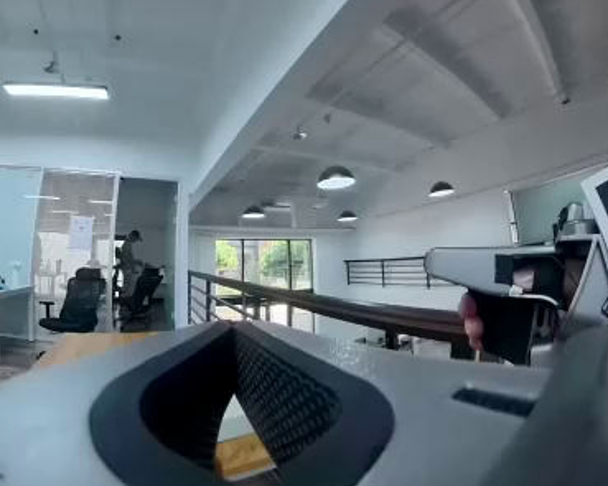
> dist the spot at pixel (121, 106) to the spot at pixel (190, 5), in m? Number only.
1.96
> dist the spot at pixel (392, 116) to the spot at pixel (229, 214), in m? Number only.
4.58
> dist the spot at pixel (330, 86) to the spot at pixel (40, 271), in m? Number only.
4.93
> ok so the spot at pixel (330, 86) and the spot at pixel (155, 68), which one is further away from the camera in this shot
spot at pixel (330, 86)
